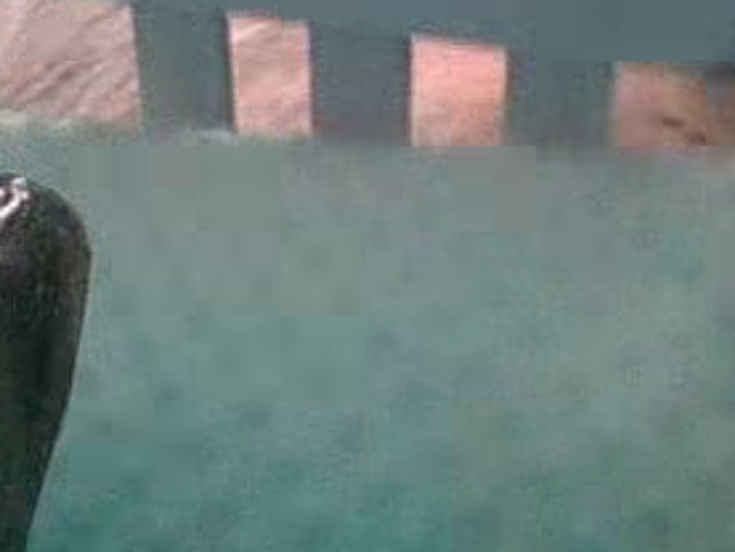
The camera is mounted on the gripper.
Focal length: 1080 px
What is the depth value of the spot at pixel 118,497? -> Roughly 324 millimeters from the viewpoint.
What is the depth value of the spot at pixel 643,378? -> Roughly 327 millimeters from the viewpoint.
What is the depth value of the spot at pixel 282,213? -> Roughly 390 millimeters from the viewpoint.
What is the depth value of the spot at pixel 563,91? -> Roughly 459 millimeters from the viewpoint.
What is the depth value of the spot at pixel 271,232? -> Roughly 383 millimeters from the viewpoint.
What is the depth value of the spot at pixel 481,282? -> Roughly 356 millimeters from the viewpoint.
